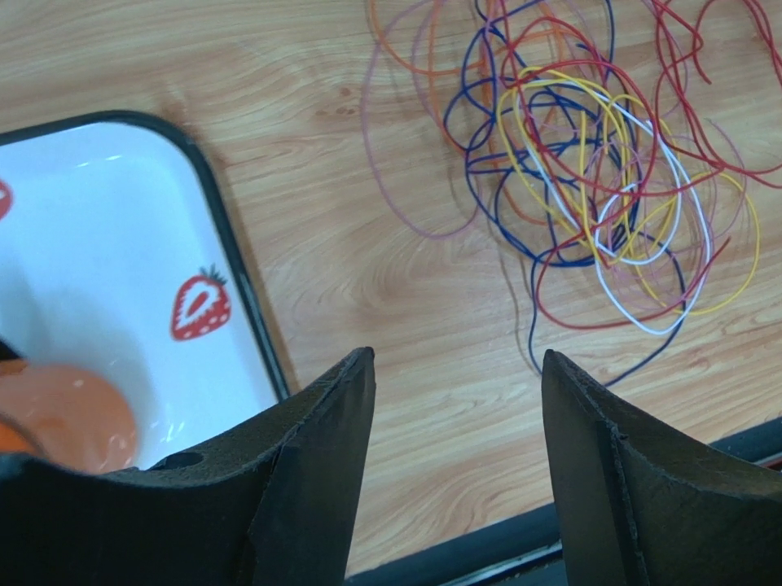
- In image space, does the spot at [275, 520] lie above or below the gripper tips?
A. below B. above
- A
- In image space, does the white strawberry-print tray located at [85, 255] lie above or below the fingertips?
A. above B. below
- A
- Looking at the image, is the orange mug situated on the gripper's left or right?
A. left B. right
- A
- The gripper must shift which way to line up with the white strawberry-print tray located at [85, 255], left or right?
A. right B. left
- B
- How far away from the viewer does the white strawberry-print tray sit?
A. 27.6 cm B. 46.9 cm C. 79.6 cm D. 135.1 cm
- A
